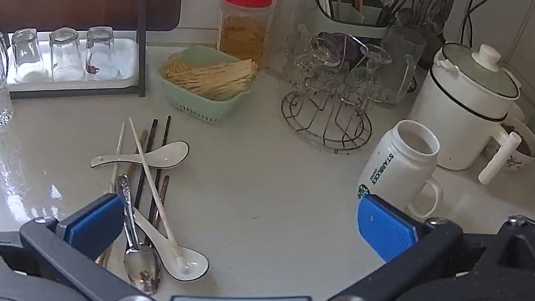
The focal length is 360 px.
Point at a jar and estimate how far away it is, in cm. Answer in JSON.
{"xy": [246, 0], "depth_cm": 62.0}
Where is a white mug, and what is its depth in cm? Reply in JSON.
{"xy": [402, 162], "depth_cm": 42.9}
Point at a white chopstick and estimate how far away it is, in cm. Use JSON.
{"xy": [147, 171], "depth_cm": 46.4}
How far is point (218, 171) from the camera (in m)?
0.510
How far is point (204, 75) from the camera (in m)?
0.575
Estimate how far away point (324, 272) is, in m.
0.407
